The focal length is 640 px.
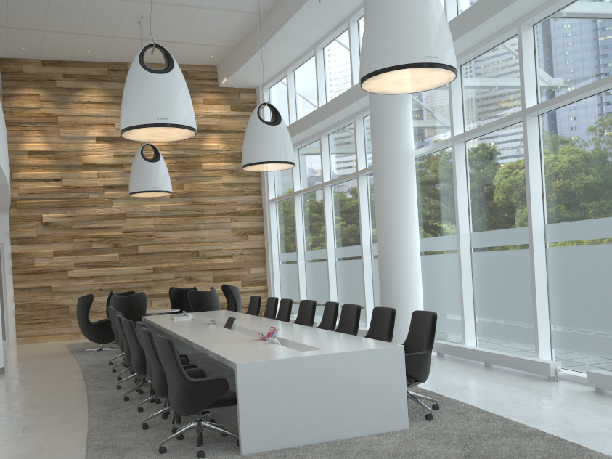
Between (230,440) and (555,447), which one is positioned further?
(230,440)

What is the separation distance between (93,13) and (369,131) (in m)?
5.99

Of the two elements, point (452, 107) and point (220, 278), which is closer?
point (452, 107)

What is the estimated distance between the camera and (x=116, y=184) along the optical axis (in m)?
15.7

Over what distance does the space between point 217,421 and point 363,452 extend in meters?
1.80

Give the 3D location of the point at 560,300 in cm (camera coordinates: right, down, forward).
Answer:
(299, 84, 763)

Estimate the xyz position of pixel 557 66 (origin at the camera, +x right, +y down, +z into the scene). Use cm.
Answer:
(289, -187, 762)

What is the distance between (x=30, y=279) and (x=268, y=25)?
26.2ft

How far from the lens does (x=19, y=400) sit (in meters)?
7.82

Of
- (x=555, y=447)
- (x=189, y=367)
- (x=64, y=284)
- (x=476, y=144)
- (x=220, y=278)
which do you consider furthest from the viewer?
(x=220, y=278)

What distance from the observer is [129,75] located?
7.33 meters

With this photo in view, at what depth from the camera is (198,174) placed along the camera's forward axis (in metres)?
16.4

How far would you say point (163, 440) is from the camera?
5.16 metres

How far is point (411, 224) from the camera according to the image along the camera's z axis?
32.5 ft

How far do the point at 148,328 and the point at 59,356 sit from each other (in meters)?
2.25

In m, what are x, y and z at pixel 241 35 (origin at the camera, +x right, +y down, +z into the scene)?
(-1.46, -4.34, 14.76)

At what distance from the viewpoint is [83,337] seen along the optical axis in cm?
1523

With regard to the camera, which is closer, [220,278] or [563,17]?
[563,17]

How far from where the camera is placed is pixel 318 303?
576 inches

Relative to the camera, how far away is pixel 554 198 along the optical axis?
7706 millimetres

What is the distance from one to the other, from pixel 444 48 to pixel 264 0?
8098 mm

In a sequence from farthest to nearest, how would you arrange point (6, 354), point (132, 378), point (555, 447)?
1. point (6, 354)
2. point (132, 378)
3. point (555, 447)

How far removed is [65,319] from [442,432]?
11976mm
